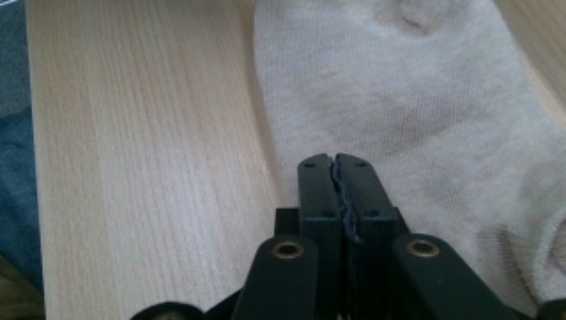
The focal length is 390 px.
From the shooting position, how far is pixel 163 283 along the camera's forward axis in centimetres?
11.3

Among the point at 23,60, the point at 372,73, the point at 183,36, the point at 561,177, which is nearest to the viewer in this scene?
the point at 561,177

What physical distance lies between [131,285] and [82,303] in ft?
0.051

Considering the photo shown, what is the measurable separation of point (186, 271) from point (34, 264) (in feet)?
0.437

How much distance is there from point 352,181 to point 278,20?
0.280ft

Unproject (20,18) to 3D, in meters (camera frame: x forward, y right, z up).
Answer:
(1.093, -0.727, 0.393)

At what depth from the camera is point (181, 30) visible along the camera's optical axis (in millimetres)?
148

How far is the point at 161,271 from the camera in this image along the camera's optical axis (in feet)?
0.375

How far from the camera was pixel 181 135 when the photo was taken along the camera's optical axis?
0.429 feet

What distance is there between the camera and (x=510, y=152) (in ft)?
0.366

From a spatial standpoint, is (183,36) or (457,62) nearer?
(457,62)

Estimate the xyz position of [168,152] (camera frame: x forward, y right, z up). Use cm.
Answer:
(12.9, -3.8, 0.2)

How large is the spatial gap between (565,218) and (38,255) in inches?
9.01

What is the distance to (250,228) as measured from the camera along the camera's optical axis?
11.5cm

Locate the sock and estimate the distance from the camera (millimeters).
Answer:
[421,82], 123 millimeters

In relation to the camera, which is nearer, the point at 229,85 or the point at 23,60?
the point at 229,85

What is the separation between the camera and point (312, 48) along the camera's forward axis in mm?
135

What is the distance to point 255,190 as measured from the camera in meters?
0.120
